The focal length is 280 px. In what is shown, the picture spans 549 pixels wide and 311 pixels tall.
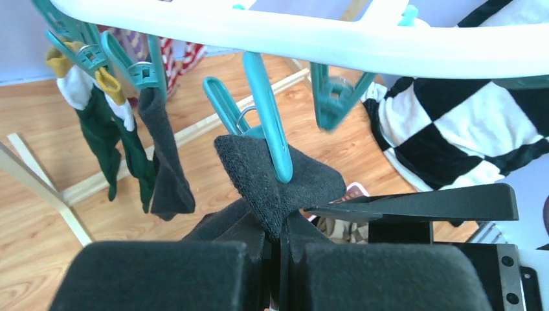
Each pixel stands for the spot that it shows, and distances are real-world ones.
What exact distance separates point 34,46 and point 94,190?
0.836ft

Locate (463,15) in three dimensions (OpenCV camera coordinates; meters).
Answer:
(0.444, -0.343, 0.664)

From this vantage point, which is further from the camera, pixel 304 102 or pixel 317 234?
pixel 304 102

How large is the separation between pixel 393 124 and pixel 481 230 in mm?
423

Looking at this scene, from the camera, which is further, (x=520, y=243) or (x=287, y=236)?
(x=520, y=243)

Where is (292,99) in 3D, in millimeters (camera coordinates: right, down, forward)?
(35, -151, 717)

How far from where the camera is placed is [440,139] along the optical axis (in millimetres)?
649

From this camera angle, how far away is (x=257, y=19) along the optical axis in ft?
0.269

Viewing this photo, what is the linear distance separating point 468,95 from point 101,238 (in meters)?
0.746

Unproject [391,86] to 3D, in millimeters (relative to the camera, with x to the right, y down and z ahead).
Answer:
(345, -222, 858)

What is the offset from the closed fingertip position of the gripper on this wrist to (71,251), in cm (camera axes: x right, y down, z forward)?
(-31.6, 12.2, 27.1)

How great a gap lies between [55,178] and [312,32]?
1.737 ft

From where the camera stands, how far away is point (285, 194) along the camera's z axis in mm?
113

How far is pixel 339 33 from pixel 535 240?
3.347 ft

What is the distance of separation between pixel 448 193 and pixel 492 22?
589 millimetres

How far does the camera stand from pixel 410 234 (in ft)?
0.673

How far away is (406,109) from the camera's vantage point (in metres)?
0.701

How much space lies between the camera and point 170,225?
19.22 inches

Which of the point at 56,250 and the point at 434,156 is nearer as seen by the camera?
the point at 56,250

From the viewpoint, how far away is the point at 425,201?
6.88 inches

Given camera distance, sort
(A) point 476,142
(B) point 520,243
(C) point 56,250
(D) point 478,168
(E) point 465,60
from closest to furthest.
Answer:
1. (E) point 465,60
2. (C) point 56,250
3. (A) point 476,142
4. (D) point 478,168
5. (B) point 520,243

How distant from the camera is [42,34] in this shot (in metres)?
0.443

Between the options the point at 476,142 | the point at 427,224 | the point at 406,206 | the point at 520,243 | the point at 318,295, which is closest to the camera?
the point at 318,295

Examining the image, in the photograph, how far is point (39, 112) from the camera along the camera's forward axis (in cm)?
47.7

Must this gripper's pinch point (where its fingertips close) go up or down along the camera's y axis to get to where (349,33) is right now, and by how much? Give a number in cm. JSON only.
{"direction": "up", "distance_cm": 5.3}

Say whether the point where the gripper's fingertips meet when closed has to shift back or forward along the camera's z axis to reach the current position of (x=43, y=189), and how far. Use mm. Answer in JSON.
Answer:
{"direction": "forward", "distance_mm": 188}

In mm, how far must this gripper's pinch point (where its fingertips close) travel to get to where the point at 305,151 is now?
525
